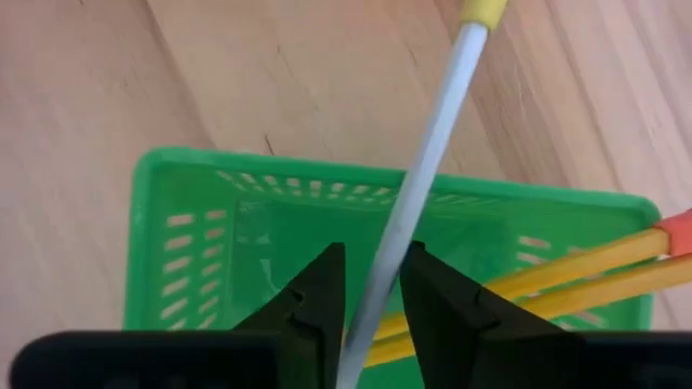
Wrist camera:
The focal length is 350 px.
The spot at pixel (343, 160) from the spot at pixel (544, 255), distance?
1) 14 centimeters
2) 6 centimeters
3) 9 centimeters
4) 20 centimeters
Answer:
3)
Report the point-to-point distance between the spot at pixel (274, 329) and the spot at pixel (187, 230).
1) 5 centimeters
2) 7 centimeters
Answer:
2)
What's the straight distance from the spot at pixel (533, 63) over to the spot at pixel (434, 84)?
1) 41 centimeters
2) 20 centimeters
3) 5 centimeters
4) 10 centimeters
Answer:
3)
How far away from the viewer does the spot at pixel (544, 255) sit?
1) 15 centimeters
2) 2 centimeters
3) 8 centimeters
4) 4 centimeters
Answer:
1)
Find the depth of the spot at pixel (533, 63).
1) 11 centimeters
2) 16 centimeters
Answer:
2)
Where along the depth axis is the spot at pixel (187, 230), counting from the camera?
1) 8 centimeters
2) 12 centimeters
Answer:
2)
